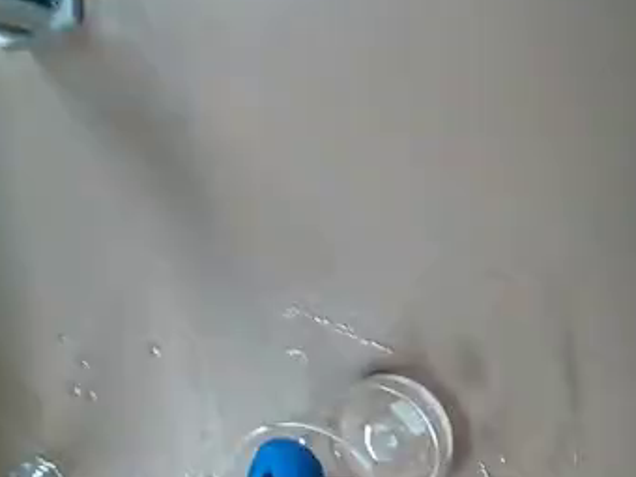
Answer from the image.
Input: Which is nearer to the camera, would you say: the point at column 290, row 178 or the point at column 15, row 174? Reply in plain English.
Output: I'd say the point at column 290, row 178.
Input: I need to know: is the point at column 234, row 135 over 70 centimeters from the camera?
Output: no
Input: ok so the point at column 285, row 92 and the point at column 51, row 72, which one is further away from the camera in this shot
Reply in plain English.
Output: The point at column 51, row 72 is further.
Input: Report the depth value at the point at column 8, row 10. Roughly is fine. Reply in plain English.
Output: Its depth is about 51 centimeters.
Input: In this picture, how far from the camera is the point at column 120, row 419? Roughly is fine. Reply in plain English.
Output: Approximately 54 centimeters.
